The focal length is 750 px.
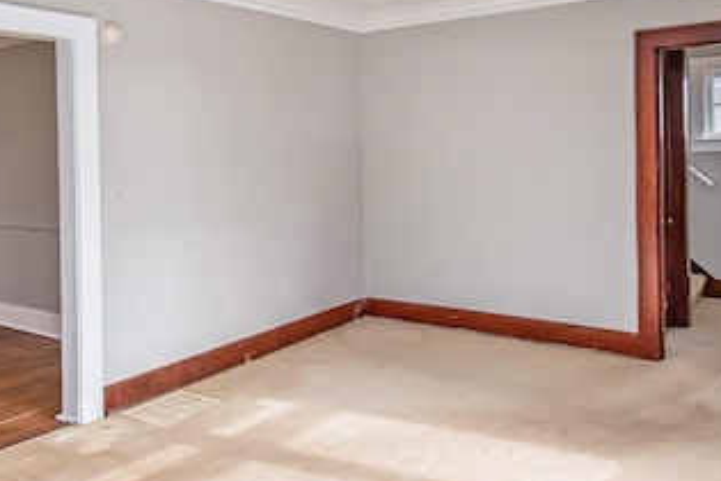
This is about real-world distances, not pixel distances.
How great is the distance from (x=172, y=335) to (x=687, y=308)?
386 cm

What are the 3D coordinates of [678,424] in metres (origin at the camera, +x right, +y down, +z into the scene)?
(1.55, 0.90, 3.70)

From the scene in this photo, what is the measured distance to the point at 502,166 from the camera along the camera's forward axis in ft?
17.7

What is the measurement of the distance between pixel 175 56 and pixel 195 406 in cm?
200

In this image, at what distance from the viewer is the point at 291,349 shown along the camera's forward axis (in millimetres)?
5210

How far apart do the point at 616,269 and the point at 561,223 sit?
48 cm

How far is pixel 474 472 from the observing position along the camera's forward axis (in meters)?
3.16

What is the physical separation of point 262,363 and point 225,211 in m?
1.01

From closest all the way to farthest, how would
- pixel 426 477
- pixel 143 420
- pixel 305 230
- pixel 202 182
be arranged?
pixel 426 477 < pixel 143 420 < pixel 202 182 < pixel 305 230

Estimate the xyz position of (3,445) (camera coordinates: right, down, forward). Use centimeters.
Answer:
(-168, 97, 352)

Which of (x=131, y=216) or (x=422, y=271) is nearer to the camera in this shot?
(x=131, y=216)

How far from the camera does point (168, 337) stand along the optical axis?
4.36 m

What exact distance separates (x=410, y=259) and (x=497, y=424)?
232 cm

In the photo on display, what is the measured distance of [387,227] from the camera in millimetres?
5992

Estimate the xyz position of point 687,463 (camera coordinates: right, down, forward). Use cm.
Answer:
(139, 95, 323)

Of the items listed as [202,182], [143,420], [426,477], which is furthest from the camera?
[202,182]

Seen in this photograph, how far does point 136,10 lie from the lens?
4072 millimetres

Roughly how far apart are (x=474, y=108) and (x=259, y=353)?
233 centimetres

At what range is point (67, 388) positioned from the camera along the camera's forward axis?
3.85 metres

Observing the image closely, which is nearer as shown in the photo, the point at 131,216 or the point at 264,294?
the point at 131,216

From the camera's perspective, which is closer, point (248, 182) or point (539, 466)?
point (539, 466)

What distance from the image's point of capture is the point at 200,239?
457cm

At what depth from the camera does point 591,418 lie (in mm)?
3805
